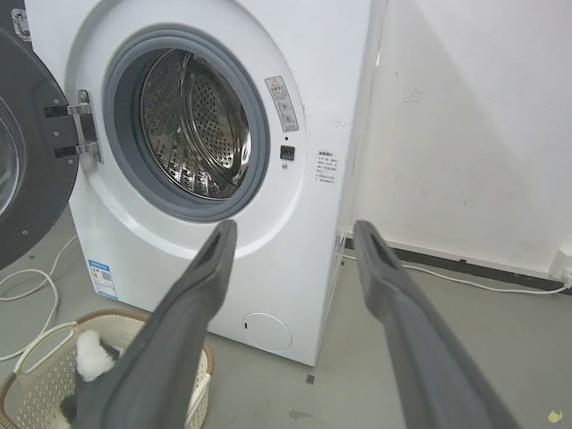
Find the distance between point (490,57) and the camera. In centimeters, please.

Approximately 71.2 centimeters.

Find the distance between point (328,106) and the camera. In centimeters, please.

Approximately 39.0 centimeters.

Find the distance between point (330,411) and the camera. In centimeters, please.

Approximately 56.8 centimeters.

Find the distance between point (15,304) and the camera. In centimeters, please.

Approximately 75.4 centimeters.

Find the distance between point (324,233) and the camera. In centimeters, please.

Approximately 47.1 centimeters.

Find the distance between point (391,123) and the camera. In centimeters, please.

Approximately 85.4 centimeters.

